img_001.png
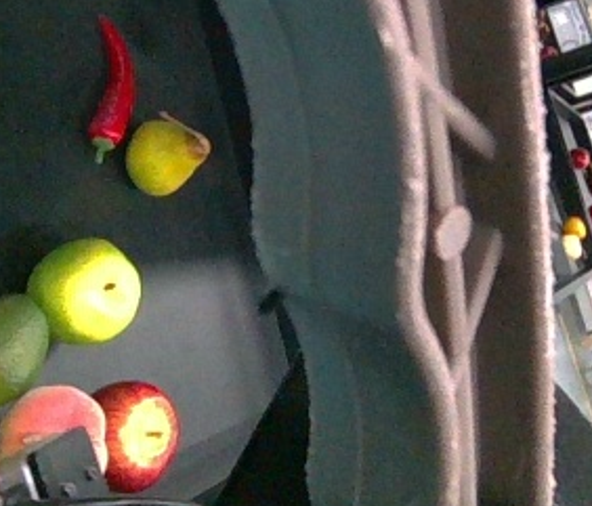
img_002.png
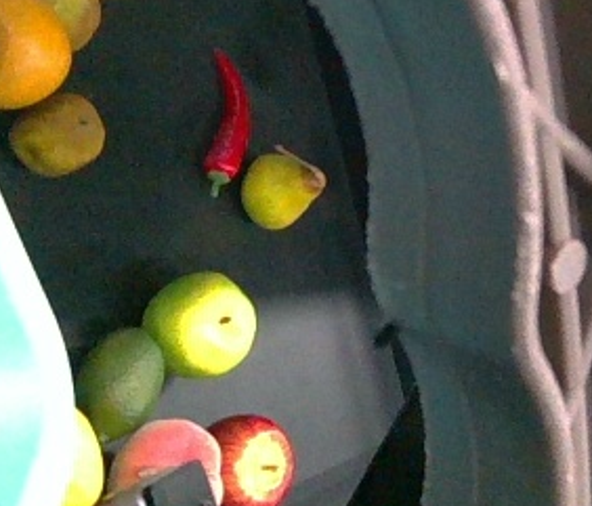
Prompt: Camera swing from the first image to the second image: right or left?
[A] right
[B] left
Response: B

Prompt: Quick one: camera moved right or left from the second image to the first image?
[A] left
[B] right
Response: B

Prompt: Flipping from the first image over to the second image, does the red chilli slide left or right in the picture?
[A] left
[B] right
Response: B

